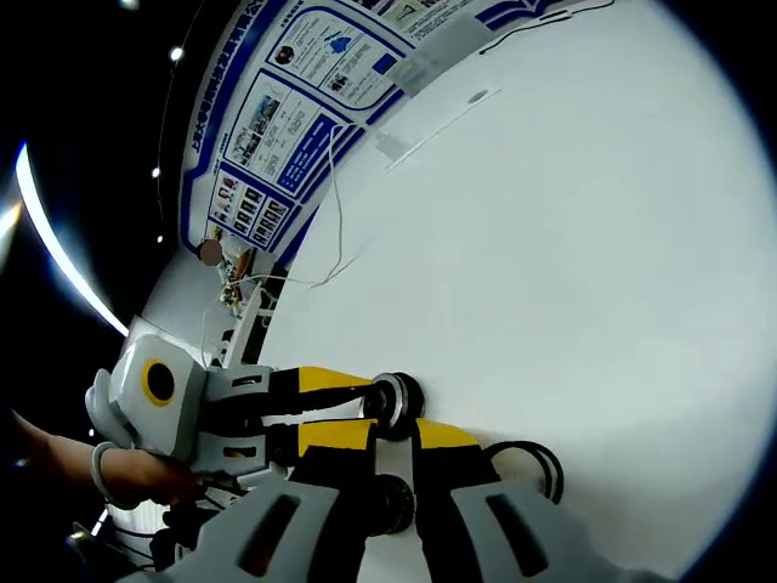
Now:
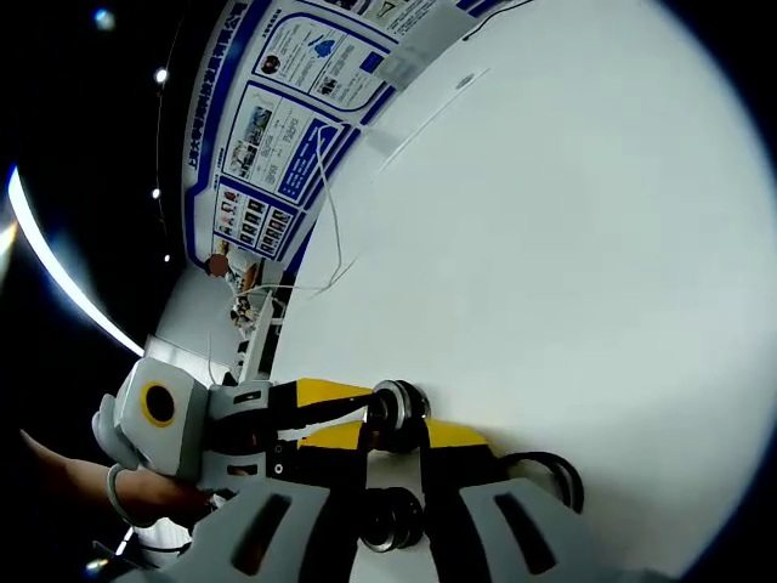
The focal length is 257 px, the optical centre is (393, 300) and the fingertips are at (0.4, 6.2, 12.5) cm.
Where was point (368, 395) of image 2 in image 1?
[368, 385]
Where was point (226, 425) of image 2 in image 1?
[223, 407]
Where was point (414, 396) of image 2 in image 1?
[412, 388]
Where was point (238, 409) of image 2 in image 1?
[237, 392]
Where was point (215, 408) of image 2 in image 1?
[212, 390]
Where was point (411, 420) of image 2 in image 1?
[407, 411]
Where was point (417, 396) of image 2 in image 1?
[415, 389]
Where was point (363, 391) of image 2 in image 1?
[363, 381]
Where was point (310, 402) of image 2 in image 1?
[311, 389]
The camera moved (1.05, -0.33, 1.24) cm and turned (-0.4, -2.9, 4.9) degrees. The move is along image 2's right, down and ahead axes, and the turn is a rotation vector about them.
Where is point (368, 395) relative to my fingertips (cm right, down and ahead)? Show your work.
Same point in image 1: (368, 385)
Lens distortion: small
Without the rotation = (368, 385) rotated by (0.4, 2.9, -4.9) degrees = (388, 384)
Disparity in x = 388 - 368 = 20 px
Pixels from centre = 388 - 393 = -5 px
Depth = (focal length * move right - pixels from centre * move ahead) / disparity = (257 * 1.05 - (-5) * 1.24) / 20 = (269.85 - (-6.2)) / 20 = 276.05 / 20 = 13.8 cm
Right of the camera: about -1.4 cm
Down from the camera: about 5.4 cm
Offset = (right, down, depth) - fingertips = (-1.4, 5.4, 13.8) - (0.4, 6.2, 12.5) = (-1.8, -0.8, 1.3) cm
Would closing now pinch that exact spot? maybe
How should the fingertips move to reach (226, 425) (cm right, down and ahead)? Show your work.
Same point in image 1: (223, 407)
Lens distortion: too large to triangulate
Estimated depth: about 13.2 cm
Right of the camera: about -11.3 cm
Down from the camera: about 8.5 cm
Offset = (right, down, depth) - fingertips = (-11.3, 8.5, 13.2) - (0.4, 6.2, 12.5) = (-11.7, 2.3, 0.7) cm
Would closing now pinch that exact spot? no
